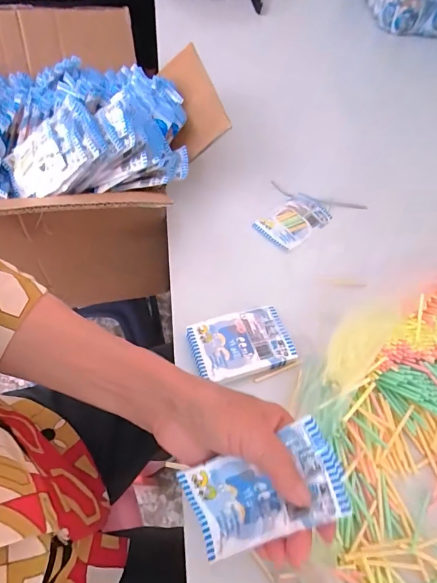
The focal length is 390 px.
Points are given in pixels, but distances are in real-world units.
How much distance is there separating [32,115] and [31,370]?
0.387 metres

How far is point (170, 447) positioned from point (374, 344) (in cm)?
23.7

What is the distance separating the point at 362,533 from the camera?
1.090 feet

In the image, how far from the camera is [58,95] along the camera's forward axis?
55.0 centimetres

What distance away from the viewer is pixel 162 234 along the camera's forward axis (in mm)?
625

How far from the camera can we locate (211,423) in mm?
263

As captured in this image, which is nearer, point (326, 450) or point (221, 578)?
point (326, 450)

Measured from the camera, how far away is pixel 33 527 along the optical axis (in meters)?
0.248

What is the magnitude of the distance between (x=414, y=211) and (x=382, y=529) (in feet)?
4.564

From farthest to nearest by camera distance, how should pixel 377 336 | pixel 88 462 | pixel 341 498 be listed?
1. pixel 88 462
2. pixel 377 336
3. pixel 341 498

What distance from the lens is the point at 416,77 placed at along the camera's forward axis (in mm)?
1091

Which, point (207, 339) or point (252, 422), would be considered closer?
point (252, 422)

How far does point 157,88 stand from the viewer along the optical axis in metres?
0.606

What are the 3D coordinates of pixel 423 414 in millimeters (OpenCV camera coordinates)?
(202, 121, 388)

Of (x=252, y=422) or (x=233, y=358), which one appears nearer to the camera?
(x=252, y=422)

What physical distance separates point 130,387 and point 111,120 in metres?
0.374

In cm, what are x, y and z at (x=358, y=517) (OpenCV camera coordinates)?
(12.1, 19.5, 33.9)

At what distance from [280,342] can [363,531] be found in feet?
0.602

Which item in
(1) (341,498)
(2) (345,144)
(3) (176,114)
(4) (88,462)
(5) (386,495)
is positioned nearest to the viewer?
(1) (341,498)

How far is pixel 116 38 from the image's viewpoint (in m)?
0.710

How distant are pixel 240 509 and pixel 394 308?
0.272 metres

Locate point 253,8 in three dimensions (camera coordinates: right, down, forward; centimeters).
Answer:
(9.2, -75.5, 104.9)

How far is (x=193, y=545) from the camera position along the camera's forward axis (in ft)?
1.301
